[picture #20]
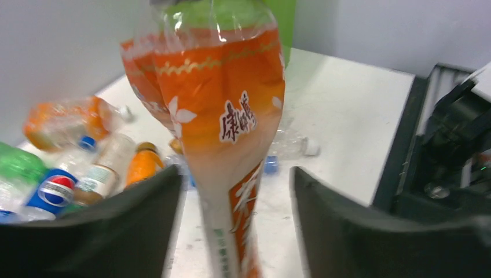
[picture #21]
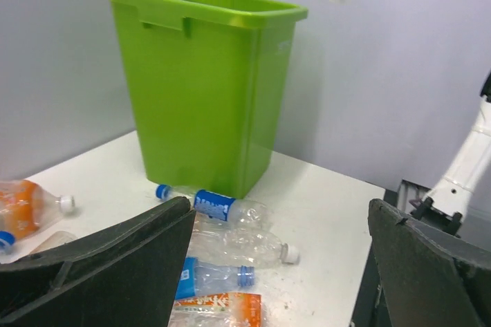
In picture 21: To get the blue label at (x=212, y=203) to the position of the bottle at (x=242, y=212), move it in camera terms 6 cm to the right, 2 cm down and 1 cm back.
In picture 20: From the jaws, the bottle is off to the left as seen in the photo.
